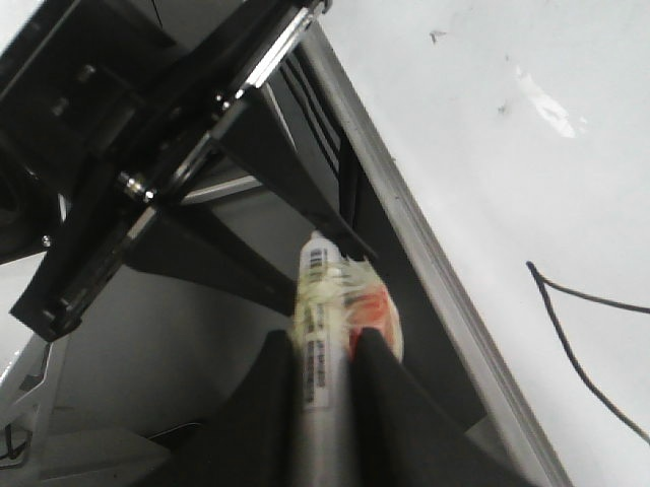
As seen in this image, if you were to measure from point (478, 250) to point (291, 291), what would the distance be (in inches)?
4.87

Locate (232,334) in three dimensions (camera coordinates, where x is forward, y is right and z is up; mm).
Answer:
(1230, -239, -251)

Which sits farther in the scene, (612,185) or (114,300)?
(114,300)

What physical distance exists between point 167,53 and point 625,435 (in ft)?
0.730

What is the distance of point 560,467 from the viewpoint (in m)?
0.217

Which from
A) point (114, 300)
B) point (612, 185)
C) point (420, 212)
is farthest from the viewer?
point (114, 300)

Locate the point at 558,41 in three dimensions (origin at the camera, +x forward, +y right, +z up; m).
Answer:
(0.241, 0.110, 0.092)

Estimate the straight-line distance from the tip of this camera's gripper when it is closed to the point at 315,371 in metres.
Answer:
0.014

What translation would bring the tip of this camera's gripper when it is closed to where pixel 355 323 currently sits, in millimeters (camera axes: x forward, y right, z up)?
(12, 6, 8)

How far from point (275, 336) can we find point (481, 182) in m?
0.186

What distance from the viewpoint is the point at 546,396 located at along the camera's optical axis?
22.5 centimetres

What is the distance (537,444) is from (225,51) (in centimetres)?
20.8

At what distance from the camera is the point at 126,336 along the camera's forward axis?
1247 mm

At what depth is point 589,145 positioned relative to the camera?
0.225 metres

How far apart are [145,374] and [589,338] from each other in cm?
116.0

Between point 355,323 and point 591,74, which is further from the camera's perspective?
point 591,74

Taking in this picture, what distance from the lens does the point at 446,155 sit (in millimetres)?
281

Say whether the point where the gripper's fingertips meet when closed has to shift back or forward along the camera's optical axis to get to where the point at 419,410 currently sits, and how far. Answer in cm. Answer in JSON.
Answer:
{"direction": "back", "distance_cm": 3.8}

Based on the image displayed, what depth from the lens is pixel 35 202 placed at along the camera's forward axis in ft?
1.309

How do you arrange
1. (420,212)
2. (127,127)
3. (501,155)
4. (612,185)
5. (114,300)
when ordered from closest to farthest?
(127,127), (612,185), (501,155), (420,212), (114,300)

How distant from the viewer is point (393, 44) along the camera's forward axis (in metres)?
0.320

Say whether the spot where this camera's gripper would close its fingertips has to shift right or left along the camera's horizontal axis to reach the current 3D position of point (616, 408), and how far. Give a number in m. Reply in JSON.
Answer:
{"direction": "right", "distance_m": 0.117}

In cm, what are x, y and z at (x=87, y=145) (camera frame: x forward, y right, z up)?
(15.2, -7.3, 2.7)

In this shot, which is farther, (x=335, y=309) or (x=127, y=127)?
(x=127, y=127)

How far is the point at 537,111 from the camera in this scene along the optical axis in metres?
0.245

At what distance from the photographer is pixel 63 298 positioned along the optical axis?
0.560ft
